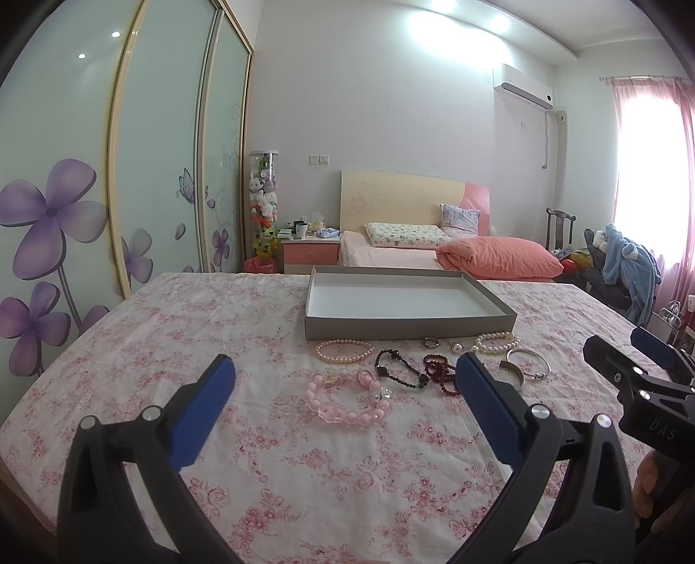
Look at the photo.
| the spot at column 317, row 459 camera distance | 0.18 m. |
| depth to the spot at column 206, row 164 | 1.39 m. |
| the spot at column 462, row 323 camera range | 0.35 m. |
